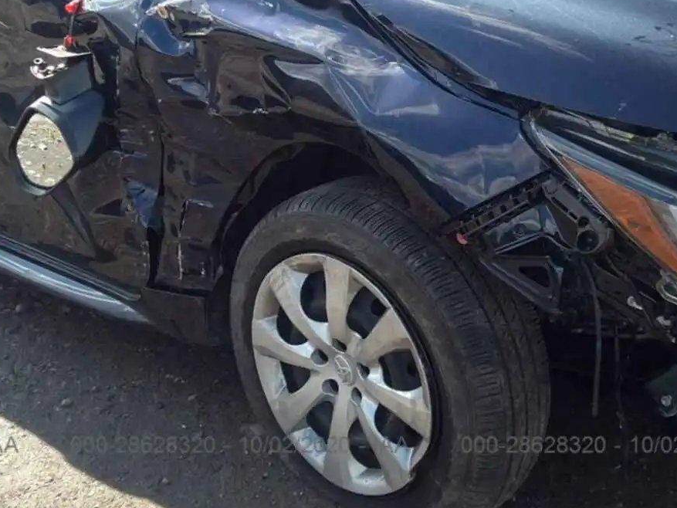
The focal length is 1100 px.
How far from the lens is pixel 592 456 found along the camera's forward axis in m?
2.72

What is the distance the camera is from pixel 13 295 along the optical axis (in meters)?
3.61

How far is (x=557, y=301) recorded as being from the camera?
199cm

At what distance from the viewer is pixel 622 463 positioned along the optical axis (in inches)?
106

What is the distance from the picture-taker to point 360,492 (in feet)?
8.29

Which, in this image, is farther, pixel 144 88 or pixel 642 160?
pixel 144 88

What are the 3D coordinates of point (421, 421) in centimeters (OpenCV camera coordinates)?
(17, 34, 230)

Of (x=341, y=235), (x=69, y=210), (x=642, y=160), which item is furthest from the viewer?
(x=69, y=210)

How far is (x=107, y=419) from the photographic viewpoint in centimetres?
303

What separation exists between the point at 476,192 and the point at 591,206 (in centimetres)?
22

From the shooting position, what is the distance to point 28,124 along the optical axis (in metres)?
2.73

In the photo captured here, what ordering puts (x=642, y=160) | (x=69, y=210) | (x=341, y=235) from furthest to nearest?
(x=69, y=210) → (x=341, y=235) → (x=642, y=160)

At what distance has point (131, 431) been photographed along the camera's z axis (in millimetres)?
2979

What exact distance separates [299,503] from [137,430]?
54 cm

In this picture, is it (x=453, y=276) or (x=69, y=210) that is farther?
(x=69, y=210)

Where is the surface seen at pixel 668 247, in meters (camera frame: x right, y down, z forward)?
(0.57, -0.01, 1.87)

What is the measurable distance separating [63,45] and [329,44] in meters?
0.74

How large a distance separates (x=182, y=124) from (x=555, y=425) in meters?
1.17

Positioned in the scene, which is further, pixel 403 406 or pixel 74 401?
pixel 74 401

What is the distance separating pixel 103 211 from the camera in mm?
2753

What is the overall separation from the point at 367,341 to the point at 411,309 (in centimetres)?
18

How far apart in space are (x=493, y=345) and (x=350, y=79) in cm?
59

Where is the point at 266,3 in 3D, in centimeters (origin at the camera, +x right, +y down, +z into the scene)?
(-15, -53, 232)
